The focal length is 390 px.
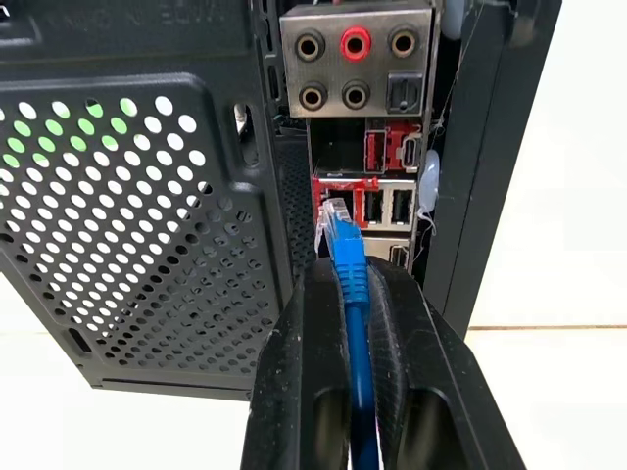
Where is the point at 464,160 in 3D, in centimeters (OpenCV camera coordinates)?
(4.7, -2.3, 11.6)

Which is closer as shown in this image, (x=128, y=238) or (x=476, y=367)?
(x=476, y=367)

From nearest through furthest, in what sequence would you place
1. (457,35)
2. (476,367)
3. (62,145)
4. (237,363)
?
(476,367), (457,35), (62,145), (237,363)

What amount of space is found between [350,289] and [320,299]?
0.013m

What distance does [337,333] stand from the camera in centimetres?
6.6

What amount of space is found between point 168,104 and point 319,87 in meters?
0.044

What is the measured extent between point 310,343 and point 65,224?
121 millimetres

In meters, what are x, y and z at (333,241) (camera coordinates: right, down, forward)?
(0.007, 0.002, 0.104)

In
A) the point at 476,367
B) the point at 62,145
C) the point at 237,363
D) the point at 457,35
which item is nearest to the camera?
the point at 476,367

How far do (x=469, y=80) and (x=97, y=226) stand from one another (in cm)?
13.3

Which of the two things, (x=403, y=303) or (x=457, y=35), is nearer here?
(x=403, y=303)

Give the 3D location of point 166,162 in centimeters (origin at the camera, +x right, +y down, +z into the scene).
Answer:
(-4.5, -2.3, 12.2)

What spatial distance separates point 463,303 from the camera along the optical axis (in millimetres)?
153

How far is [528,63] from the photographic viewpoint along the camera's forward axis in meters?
0.098

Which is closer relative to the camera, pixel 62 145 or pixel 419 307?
pixel 419 307

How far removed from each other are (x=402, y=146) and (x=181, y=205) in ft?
0.247

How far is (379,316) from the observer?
2.87 inches

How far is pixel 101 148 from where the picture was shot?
12.1 cm

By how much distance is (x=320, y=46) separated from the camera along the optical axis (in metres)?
0.100

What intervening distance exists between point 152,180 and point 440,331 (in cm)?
10.2

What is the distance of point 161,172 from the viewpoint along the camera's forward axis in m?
0.125

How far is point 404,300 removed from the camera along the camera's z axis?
0.235ft

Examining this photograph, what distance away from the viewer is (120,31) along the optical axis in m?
0.098
